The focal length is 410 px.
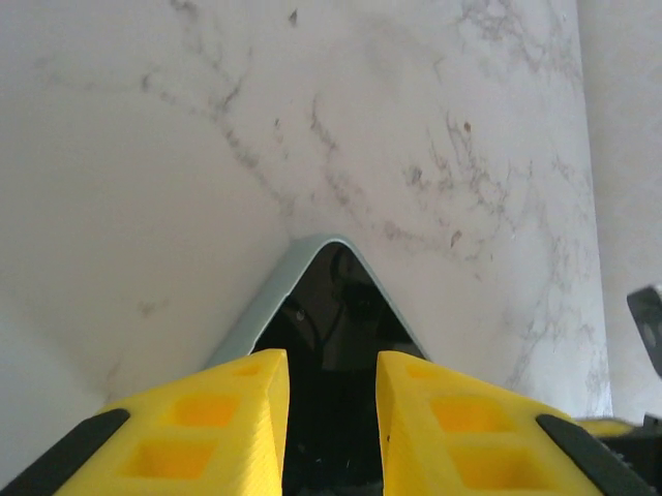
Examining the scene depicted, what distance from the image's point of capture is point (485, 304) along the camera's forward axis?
230mm

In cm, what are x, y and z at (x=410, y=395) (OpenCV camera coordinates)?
(1.4, 2.6, 7.0)

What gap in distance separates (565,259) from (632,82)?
0.30 metres

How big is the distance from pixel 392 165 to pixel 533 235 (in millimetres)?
192

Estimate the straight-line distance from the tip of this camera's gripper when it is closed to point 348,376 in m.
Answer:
0.03

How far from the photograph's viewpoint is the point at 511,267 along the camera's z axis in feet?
0.87

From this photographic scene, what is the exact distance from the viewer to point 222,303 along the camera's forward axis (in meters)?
0.10

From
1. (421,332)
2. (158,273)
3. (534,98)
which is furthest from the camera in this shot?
(534,98)

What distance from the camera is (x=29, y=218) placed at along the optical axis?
74mm

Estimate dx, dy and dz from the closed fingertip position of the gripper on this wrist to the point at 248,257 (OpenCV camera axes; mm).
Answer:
(-23, -27, 15)

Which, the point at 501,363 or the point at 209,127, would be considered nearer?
the point at 209,127

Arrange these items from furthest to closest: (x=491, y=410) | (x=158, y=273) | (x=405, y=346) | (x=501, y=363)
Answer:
(x=501, y=363)
(x=405, y=346)
(x=158, y=273)
(x=491, y=410)

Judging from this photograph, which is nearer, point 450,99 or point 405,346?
point 405,346

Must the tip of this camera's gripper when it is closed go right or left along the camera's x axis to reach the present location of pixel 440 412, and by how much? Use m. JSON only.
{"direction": "right", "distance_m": 0.018}

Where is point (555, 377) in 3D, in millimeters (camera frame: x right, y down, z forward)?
(187, 109, 332)

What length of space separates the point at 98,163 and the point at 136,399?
48 mm

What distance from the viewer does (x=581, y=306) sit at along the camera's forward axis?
42.3cm

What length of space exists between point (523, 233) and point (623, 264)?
353mm

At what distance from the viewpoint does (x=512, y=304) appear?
0.26 m

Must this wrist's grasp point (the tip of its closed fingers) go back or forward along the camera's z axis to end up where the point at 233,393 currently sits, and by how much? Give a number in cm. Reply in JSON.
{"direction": "back", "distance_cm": 2.4}

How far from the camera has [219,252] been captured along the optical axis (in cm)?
10.4

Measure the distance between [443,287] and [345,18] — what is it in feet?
0.40

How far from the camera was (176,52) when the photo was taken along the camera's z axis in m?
0.10

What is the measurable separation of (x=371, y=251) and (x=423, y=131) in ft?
0.23

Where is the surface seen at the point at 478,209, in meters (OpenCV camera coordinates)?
(0.085, -0.021, 0.231)

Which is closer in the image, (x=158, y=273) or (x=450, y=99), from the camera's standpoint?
(x=158, y=273)

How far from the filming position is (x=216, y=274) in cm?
10.3
